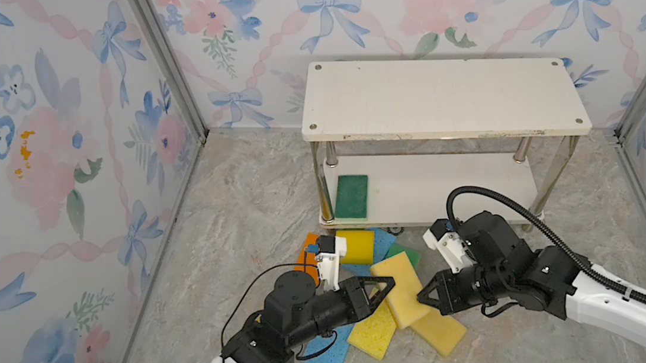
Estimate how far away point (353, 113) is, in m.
0.776
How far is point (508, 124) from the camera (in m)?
0.762
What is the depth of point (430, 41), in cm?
105.7
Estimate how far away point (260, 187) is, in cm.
111.5
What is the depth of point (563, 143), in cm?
81.8
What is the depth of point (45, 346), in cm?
69.8
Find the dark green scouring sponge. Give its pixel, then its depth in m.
(352, 192), 0.997 m
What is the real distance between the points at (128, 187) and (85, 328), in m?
0.280
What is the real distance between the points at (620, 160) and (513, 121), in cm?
59.4
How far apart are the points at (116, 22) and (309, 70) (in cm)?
41.8
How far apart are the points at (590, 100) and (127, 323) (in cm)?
123.7
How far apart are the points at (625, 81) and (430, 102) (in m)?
0.644
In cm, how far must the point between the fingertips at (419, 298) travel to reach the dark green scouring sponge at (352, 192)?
32.1
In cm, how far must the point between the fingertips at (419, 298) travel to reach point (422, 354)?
16.5
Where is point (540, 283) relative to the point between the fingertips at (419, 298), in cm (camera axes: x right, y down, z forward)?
13.5, -7.6, -21.1
